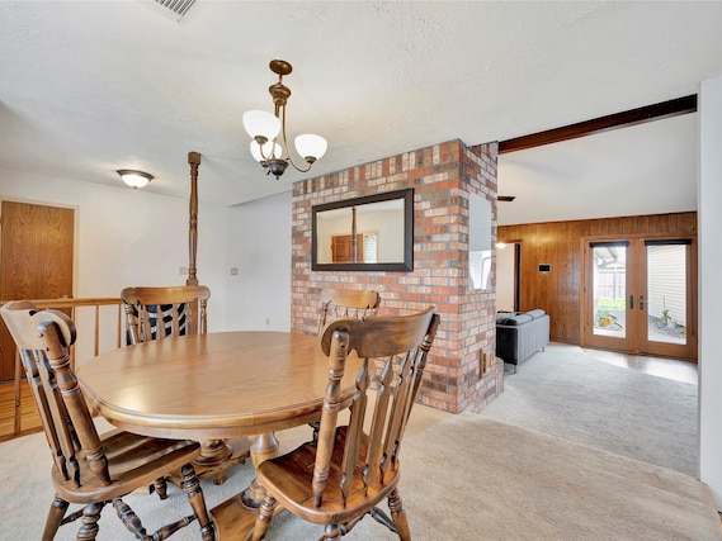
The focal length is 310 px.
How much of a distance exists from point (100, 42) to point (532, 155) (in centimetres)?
377

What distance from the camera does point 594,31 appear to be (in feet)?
4.77

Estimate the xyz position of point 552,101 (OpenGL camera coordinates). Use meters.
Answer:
(1.27, 1.11, -2.06)

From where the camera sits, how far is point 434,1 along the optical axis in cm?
132

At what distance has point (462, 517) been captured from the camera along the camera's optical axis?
1490 mm

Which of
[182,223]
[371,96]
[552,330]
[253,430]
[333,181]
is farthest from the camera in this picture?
[552,330]

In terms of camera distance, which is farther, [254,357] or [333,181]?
[333,181]

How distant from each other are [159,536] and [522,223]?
7.25m

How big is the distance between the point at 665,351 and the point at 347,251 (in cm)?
584

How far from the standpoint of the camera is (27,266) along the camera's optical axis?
12.4ft

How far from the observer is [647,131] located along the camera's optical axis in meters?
2.93

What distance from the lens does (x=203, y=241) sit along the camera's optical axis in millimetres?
5537

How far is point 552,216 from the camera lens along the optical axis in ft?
19.6

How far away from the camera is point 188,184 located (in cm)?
432

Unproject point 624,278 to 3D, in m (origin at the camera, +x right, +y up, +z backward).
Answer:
(4.80, -0.14, -5.63)

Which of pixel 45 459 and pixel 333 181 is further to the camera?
pixel 333 181

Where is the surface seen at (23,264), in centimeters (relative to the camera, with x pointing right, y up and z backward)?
(-397, 7, -374)

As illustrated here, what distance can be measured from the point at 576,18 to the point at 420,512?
240cm

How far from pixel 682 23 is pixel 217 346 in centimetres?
273

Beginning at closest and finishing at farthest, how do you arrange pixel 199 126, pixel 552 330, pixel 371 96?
pixel 371 96, pixel 199 126, pixel 552 330

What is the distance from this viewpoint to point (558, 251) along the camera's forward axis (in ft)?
20.7

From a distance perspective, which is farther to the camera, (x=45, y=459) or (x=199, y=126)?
(x=199, y=126)

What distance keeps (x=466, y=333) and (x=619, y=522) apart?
1.46m
